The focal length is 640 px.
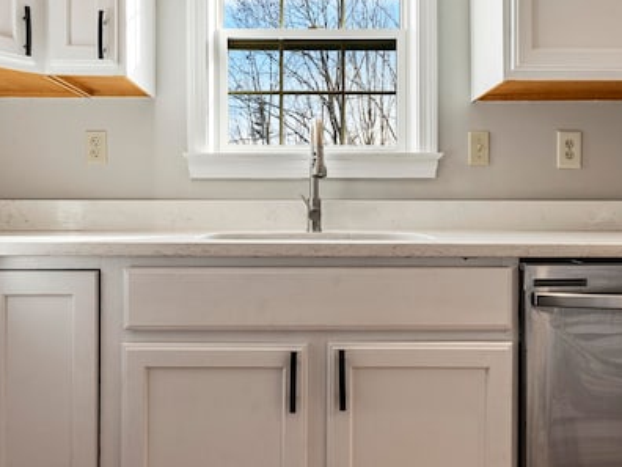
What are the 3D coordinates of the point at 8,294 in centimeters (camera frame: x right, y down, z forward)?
(-69, 14, 145)

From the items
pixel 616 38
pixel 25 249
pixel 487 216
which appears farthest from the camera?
pixel 487 216

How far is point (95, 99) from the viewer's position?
2096 millimetres

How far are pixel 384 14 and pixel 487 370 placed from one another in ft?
4.37

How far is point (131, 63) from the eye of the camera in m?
1.83

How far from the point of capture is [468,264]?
57.2 inches

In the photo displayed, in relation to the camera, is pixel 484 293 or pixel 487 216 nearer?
pixel 484 293

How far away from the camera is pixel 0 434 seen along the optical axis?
146 centimetres

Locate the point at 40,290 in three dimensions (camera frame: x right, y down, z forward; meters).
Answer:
(-0.61, 0.13, 1.46)

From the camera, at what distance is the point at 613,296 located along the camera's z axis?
4.62ft

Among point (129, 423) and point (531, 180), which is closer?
point (129, 423)

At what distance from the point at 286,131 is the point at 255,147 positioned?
0.41 ft

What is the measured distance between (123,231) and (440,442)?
45.3 inches

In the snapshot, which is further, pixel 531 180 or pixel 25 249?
pixel 531 180

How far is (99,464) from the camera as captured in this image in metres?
1.48

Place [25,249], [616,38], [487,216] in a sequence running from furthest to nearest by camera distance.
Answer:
[487,216] → [616,38] → [25,249]

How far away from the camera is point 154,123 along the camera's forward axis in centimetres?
211

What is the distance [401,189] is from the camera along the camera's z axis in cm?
211

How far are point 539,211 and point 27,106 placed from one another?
1704 millimetres

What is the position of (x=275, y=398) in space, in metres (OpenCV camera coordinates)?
(-0.08, 0.37, 1.45)

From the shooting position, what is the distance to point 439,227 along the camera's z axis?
2092 mm

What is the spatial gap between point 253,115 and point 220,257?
91cm

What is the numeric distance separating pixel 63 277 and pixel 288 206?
0.81 metres
